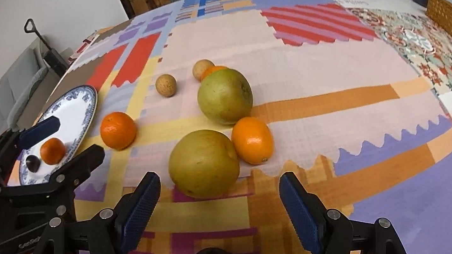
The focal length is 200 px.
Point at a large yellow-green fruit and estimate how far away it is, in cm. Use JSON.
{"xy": [203, 160], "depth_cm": 11.7}
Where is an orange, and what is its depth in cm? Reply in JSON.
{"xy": [251, 135], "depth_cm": 13.8}
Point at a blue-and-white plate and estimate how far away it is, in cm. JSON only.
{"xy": [74, 109], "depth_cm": 26.9}
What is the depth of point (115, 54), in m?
0.379
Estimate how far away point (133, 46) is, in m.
0.374
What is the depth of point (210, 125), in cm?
18.8
